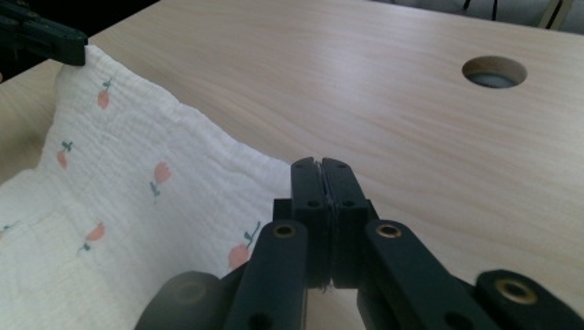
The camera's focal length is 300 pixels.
Point column 343, row 124 sits 253 millimeters from the camera.
In this image, the depth of the cloth at column 138, row 200 is roughly 212 millimeters.
From point column 176, row 164 to the cloth at column 138, row 200 it is 45 millimeters.
Out of point column 255, row 208 and point column 442, row 135, the one further from the camera is point column 442, row 135.
Point column 212, row 189 has a depth from the camera of 178 millimeters.
The depth of point column 497, row 234 is 173 millimeters.
In this image, the depth of point column 176, row 164 is roughly 197 millimeters.
